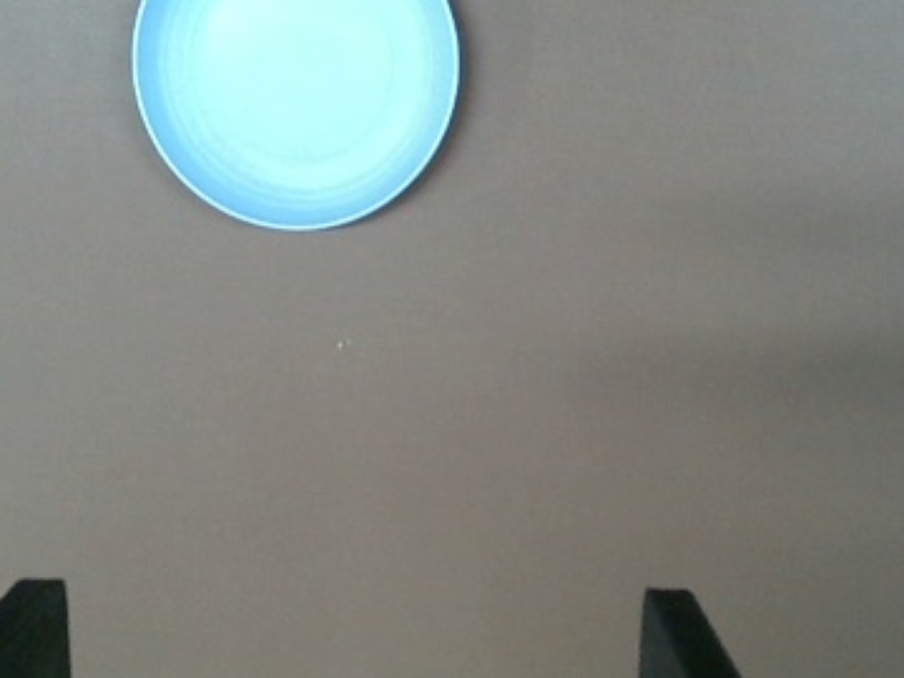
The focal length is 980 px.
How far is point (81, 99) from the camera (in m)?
0.623
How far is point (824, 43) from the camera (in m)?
0.578
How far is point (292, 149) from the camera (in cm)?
61.2
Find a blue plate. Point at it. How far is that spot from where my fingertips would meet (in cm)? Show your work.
Where the fingertips would meet: at (356, 644), depth ≈ 16.4 cm
Blue plate: at (295, 61), depth ≈ 60.3 cm
Ahead = object depth − fingertip depth = 60.3 − 16.4 = 43.9 cm
Right of the fingertips ≈ -6.5 cm
Down from the fingertips ≈ -19.6 cm
Straight-line distance = √(ahead² + right² + down²) = √(43.9² + (-6.5)² + (-19.6)²) = 48.5 cm
